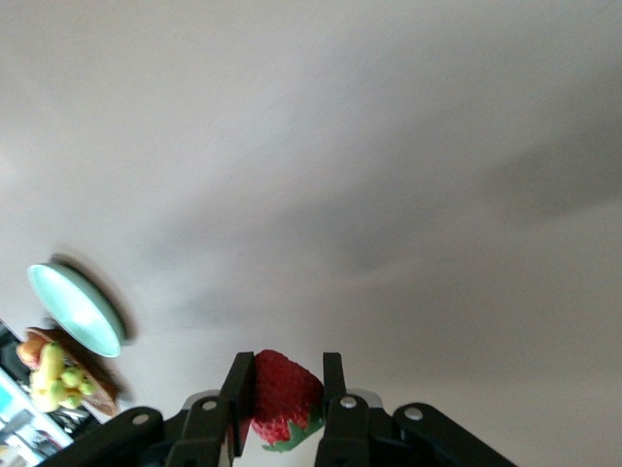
Q1. what depth is the held strawberry at (283, 394) at
[m]
A1. ~0.148 meters

Q2. depth from camera for the spot at pixel (397, 318)
[m]
A2. ~0.308 meters

Q3. I want to know how far the spot at pixel (388, 112) is from the held strawberry at (283, 394). [m]
A3. ~0.170 meters

Q4. Depth estimate for the spot at pixel (46, 267), please. [m]
A4. ~0.571 meters

Q5. ok so the spot at pixel (145, 377) and the spot at pixel (460, 278), which one is further away from the camera in this shot
A5. the spot at pixel (145, 377)

Q6. Depth-wise, the spot at pixel (388, 112) or the spot at pixel (234, 191): which comes first?
A6. the spot at pixel (388, 112)

